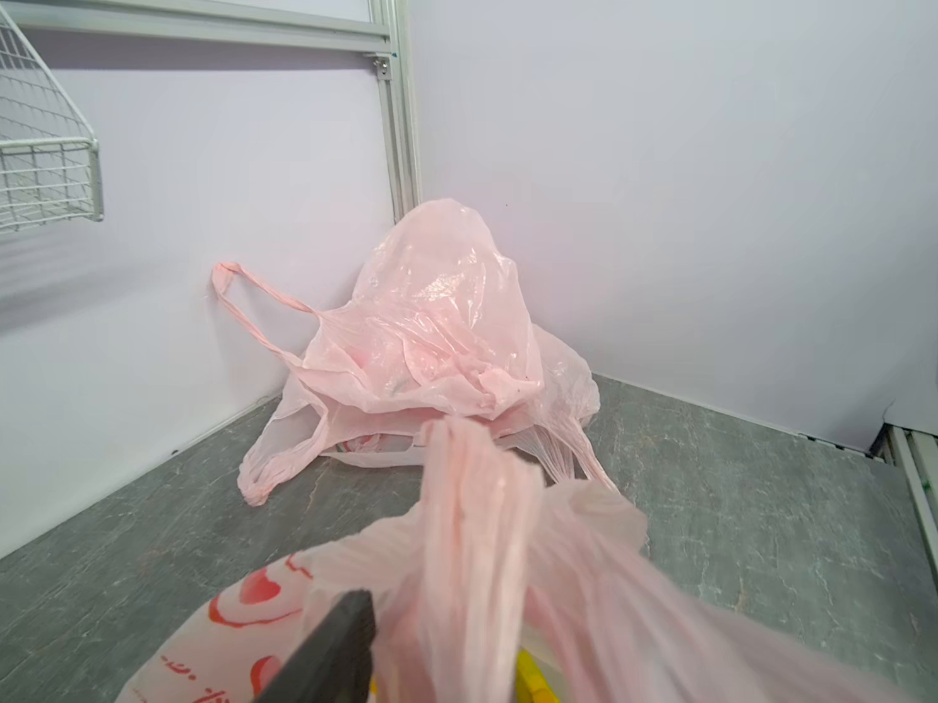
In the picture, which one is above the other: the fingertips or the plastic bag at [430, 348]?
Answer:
the plastic bag at [430, 348]
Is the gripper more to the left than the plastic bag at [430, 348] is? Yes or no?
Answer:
no
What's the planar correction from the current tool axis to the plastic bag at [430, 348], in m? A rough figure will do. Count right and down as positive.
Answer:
[-0.08, 0.13]
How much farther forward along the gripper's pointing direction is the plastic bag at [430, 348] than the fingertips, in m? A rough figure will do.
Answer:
0.42
